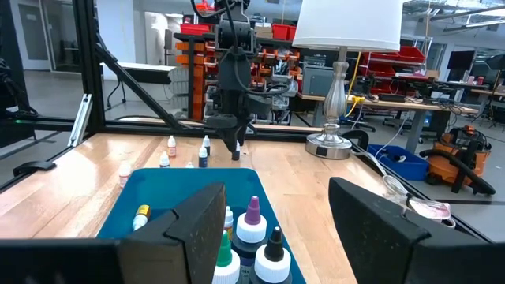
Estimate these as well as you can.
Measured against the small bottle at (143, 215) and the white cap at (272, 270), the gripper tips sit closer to the white cap.
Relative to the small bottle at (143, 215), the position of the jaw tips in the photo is higher.
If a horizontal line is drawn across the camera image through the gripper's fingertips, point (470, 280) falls below it.
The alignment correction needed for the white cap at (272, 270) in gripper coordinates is 4 mm right and 100 mm down.
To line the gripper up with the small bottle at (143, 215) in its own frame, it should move 164 mm left and 165 mm down.
